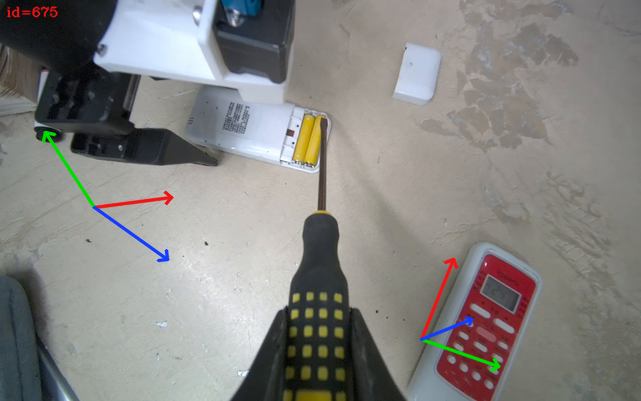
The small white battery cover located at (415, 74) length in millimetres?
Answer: About 53 mm.
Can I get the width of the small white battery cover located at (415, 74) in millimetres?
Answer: Close to 36 mm.
